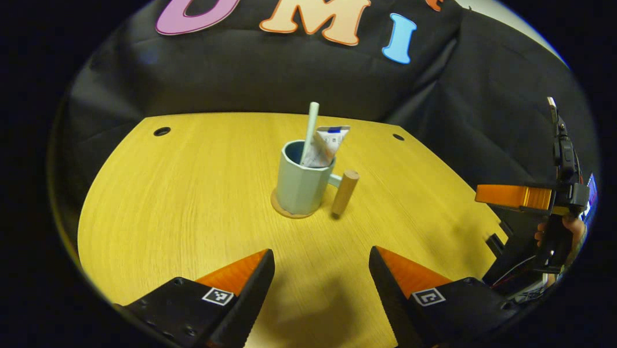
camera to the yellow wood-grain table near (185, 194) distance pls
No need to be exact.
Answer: Roughly 27 cm
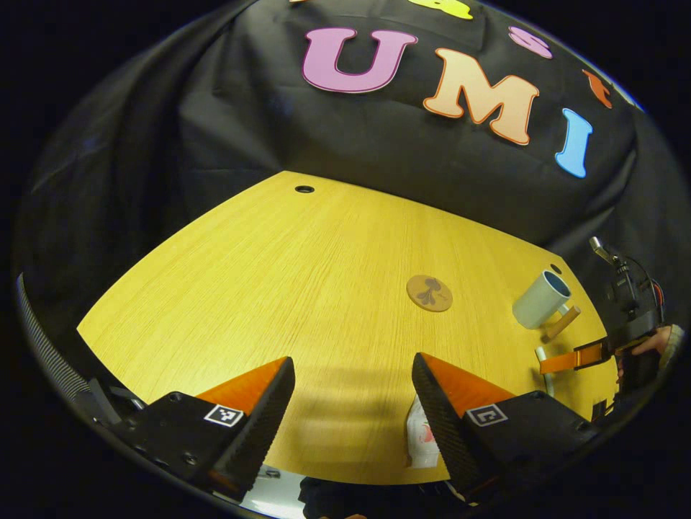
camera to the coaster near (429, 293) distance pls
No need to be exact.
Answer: Roughly 34 cm
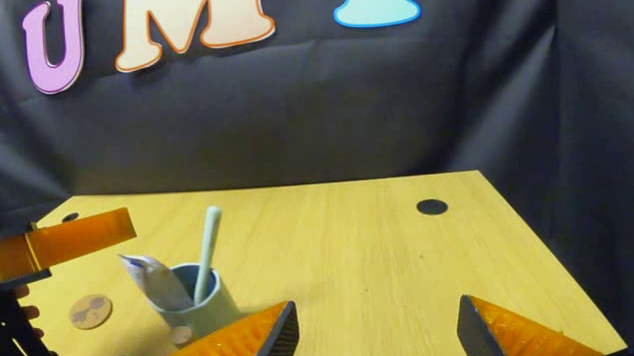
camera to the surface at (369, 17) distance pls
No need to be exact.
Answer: Roughly 54 cm
